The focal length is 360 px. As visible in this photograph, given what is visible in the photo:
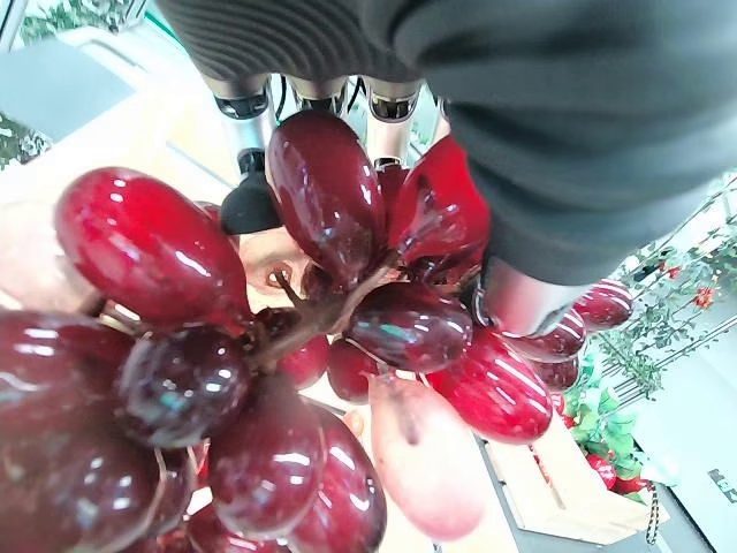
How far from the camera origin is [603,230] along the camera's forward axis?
0.190 feet

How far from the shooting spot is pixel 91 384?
0.235 ft

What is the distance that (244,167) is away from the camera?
0.129m

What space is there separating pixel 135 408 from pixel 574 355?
0.399ft

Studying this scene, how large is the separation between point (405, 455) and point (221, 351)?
53 mm

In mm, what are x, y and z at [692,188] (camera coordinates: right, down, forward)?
(46, -16, 52)

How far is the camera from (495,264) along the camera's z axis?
78mm

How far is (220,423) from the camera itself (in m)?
0.075

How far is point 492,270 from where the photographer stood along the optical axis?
8.0cm

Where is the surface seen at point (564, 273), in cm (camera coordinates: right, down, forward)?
(3.6, -0.4, 6.9)

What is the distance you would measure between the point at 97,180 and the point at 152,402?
0.051 metres

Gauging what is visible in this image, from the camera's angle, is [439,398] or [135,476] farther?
[439,398]

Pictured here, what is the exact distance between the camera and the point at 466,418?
110 millimetres

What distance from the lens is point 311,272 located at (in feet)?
0.345

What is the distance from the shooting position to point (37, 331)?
0.070m

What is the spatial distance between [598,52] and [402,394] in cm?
8.2

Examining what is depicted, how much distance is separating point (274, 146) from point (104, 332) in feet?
0.198

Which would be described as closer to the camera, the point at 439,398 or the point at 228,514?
the point at 228,514

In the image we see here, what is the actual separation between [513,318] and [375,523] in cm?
6.0

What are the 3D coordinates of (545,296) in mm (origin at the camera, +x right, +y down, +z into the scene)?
(35, 0, 76)

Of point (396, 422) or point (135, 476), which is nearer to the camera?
point (135, 476)
